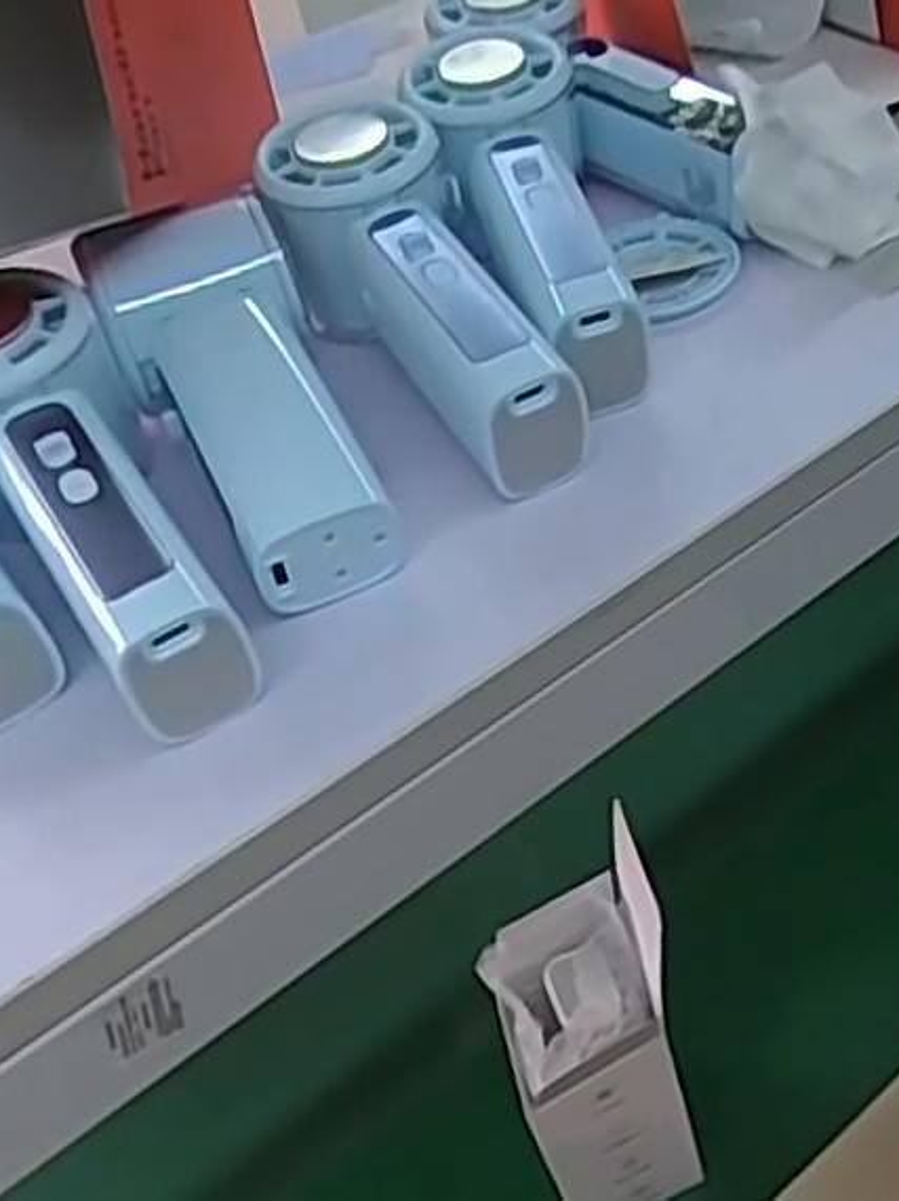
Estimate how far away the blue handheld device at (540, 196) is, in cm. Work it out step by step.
Edges: (463, 29), (646, 389)
Actual size ≈ 12.9 cm
Size in the image = sqrt((646 - 463)^2 + (389 - 29)^2) = 404 px
Focal length ≈ 1290 px
Depth = focal length * actual size / size in the image = 1290 * 12.9 / 404 = 41.2 cm
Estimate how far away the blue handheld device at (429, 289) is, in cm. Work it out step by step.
Edges: (307, 112), (532, 496)
Actual size ≈ 13.4 cm
Size in the image = sqrt((532 - 307)^2 + (496 - 112)^2) = 445 px
Depth = focal length * actual size / size in the image = 1290 * 13.4 / 445 = 38.8 cm
